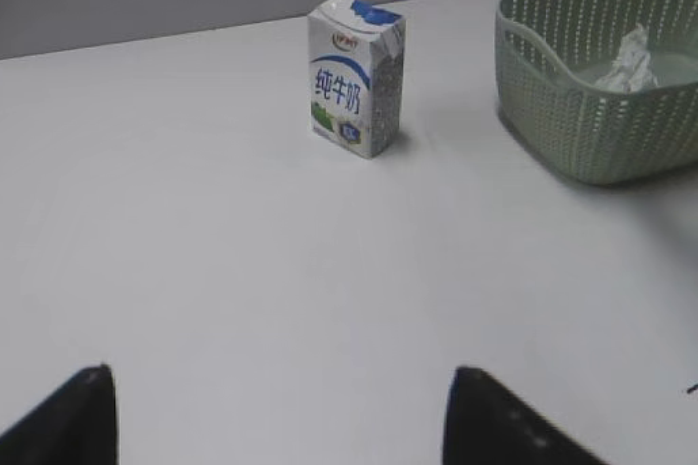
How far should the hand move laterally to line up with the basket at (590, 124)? right: 19.5 centimetres
